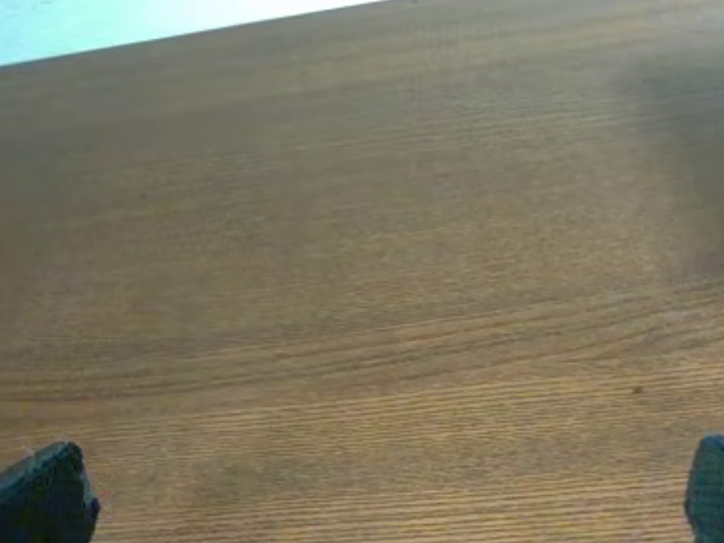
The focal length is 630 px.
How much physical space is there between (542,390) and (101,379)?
0.21 m

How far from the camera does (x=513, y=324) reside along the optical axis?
28.9 centimetres

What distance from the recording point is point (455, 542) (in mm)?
228

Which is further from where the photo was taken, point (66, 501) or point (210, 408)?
point (210, 408)

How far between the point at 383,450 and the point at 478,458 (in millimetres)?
39

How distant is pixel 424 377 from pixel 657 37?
1.072 ft

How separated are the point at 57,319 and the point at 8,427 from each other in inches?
2.65

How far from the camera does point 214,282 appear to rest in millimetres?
350

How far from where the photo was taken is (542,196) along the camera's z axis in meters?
0.35

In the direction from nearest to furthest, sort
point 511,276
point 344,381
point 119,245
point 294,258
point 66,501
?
1. point 66,501
2. point 344,381
3. point 511,276
4. point 294,258
5. point 119,245

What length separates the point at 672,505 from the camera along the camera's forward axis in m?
0.22

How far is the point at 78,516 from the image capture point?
0.315 ft

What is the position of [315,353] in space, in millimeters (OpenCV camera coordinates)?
(-21, 39, 301)

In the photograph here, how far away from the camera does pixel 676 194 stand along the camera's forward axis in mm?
326

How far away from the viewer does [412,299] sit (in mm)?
312

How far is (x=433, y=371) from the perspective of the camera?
0.921 feet

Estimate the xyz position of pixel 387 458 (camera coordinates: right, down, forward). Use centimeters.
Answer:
(1.1, 7.5, 25.6)

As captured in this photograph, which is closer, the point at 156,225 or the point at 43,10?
the point at 156,225

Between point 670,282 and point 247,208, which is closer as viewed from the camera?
point 670,282

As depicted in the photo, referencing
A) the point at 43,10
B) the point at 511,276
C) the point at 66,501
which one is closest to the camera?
the point at 66,501

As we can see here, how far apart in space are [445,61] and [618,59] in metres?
0.13

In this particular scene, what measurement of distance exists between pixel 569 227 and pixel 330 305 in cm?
13.1

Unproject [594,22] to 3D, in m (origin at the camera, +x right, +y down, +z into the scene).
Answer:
(0.181, -0.193, 0.472)
